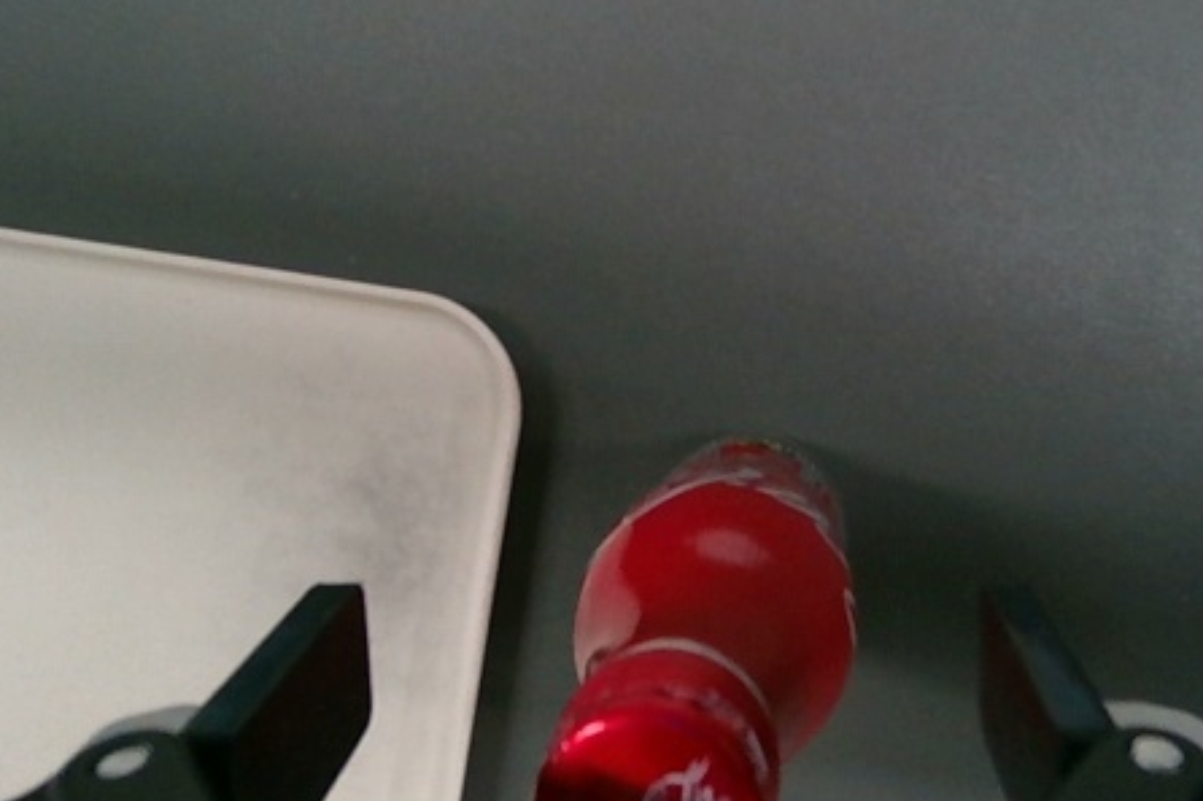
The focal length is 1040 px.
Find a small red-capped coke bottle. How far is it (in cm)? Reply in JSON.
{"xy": [681, 729], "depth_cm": 11.6}
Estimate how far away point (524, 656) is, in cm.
29.6
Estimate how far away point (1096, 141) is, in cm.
29.9
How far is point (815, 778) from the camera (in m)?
0.288
